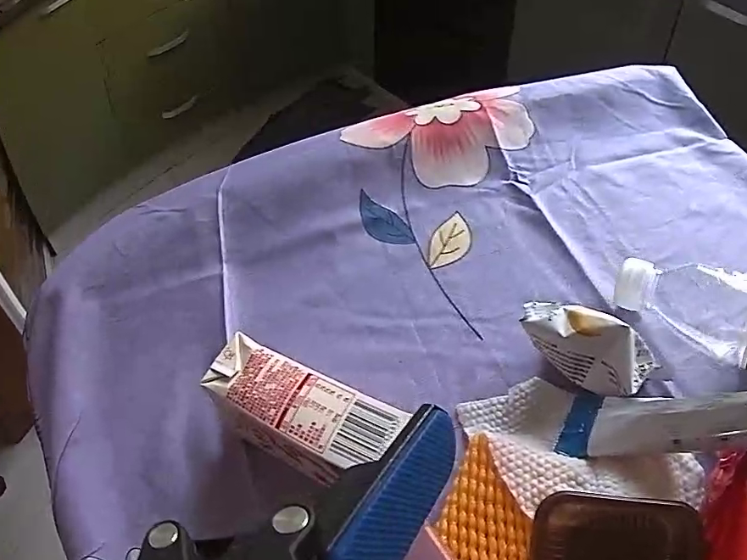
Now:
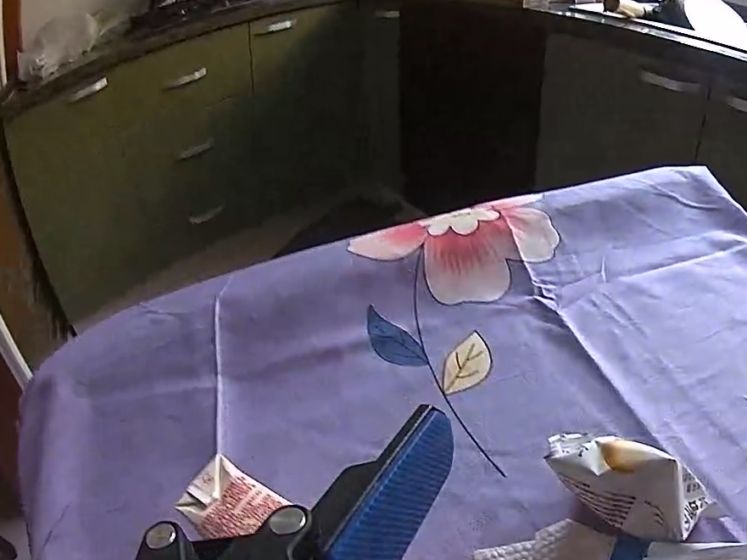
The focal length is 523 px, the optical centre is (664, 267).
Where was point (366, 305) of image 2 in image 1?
[358, 189]
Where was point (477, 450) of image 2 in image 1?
[459, 317]
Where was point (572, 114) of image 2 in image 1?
[548, 4]
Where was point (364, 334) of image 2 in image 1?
[356, 217]
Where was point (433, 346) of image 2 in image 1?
[419, 226]
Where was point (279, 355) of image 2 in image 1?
[279, 240]
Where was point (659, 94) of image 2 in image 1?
out of view
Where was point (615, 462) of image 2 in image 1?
[580, 326]
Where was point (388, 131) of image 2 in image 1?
[362, 16]
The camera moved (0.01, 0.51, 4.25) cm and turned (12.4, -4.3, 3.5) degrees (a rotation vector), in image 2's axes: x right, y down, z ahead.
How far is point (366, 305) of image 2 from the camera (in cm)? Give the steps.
In image 1: (358, 189)
Lens distortion: too large to triangulate
Depth ≈ 30.6 cm
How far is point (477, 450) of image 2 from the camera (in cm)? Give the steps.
In image 1: (459, 317)
Lens distortion: too large to triangulate
Depth ≈ 25.3 cm
